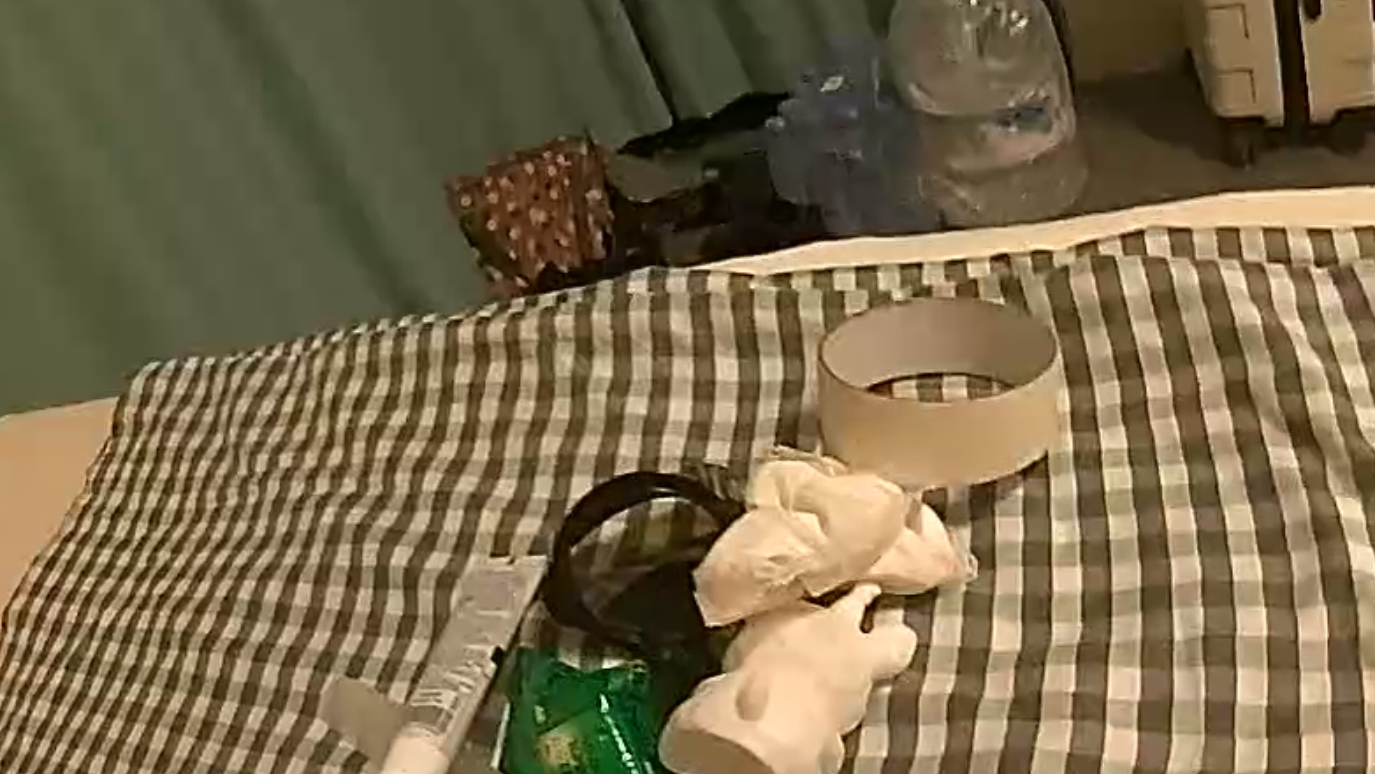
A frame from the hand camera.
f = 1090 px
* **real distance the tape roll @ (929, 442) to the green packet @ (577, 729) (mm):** 134
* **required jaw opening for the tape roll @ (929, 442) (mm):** 75
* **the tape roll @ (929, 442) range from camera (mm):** 321
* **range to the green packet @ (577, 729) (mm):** 310
